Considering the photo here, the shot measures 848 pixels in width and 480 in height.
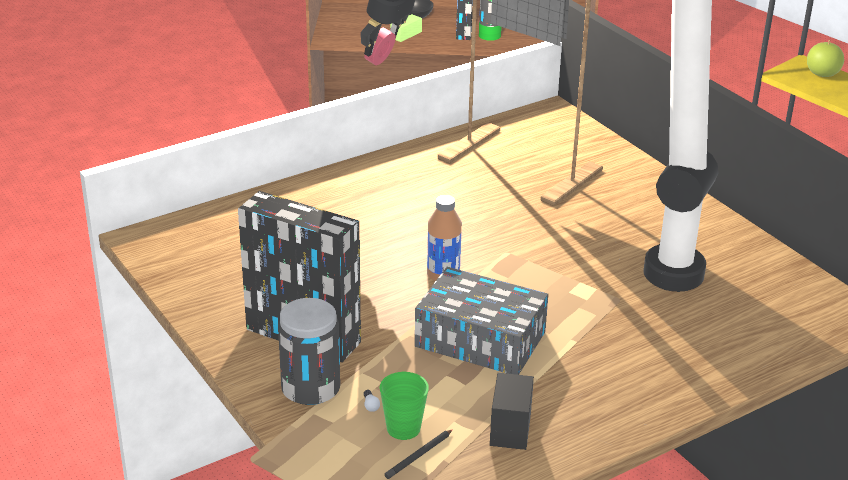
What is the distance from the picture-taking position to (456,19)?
373.1cm

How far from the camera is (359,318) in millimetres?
2040

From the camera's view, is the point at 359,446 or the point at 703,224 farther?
the point at 703,224

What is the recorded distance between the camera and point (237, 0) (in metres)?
4.59

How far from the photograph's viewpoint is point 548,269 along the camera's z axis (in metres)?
2.24

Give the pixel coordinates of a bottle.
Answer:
(443, 237)

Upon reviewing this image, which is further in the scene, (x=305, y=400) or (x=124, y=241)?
(x=124, y=241)

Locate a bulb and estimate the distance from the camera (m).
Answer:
[371, 401], 1.924 m

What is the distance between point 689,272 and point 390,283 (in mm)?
481

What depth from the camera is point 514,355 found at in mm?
1988

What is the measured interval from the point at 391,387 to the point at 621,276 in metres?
0.52

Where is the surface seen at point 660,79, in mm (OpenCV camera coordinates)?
(429, -291, 2464)

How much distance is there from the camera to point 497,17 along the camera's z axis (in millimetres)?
2387

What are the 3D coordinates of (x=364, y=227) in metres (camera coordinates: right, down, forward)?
(-0.102, -0.021, 2.336)

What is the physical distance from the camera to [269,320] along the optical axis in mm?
2056

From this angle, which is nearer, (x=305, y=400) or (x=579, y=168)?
(x=305, y=400)

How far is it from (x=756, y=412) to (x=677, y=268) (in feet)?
1.54

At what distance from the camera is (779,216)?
2.30 meters

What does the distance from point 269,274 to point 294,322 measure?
0.15 metres
